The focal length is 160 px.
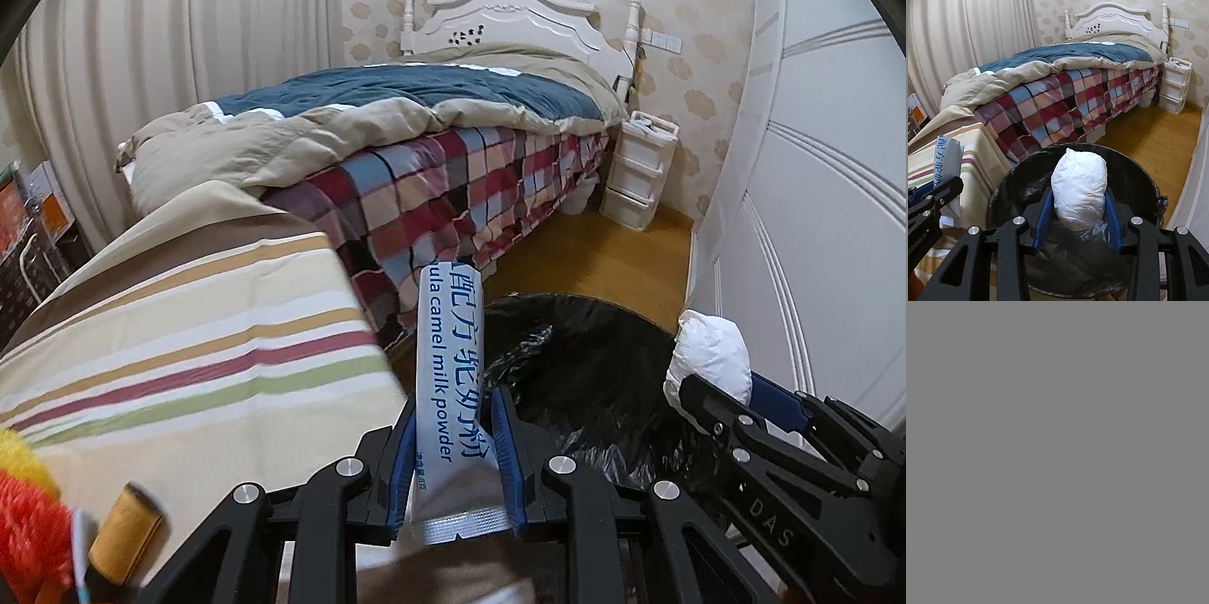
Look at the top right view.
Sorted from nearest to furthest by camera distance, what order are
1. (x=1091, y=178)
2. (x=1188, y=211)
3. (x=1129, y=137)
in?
(x=1091, y=178) < (x=1188, y=211) < (x=1129, y=137)

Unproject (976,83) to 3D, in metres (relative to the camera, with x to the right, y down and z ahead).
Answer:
(-0.280, -0.219, 0.429)

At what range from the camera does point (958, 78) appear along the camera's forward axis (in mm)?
865

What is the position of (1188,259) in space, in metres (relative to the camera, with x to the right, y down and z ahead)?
(0.051, 0.046, 0.034)

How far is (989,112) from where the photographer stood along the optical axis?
0.449m

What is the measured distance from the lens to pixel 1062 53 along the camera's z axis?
570 mm

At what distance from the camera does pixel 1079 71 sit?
24.45 inches

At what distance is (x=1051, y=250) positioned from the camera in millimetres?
237

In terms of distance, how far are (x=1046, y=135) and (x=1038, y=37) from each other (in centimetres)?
224.4

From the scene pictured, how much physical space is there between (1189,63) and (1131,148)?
1.243 meters

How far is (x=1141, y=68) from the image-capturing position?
2.929ft

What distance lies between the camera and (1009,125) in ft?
1.664

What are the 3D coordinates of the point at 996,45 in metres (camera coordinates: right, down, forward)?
(-0.902, -1.430, 1.641)

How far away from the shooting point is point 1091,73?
26.31 inches

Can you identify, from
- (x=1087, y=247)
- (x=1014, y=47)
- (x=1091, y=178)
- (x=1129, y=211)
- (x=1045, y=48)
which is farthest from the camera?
(x=1014, y=47)

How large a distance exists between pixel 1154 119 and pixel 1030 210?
5.009ft

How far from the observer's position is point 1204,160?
0.462m

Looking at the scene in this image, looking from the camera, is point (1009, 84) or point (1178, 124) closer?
point (1009, 84)

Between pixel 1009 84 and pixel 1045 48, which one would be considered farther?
pixel 1045 48

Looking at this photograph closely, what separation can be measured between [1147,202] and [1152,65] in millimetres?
1278

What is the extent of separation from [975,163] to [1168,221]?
85.4 cm

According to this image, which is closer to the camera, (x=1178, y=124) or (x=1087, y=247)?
(x=1087, y=247)

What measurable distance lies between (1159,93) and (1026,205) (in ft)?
5.657
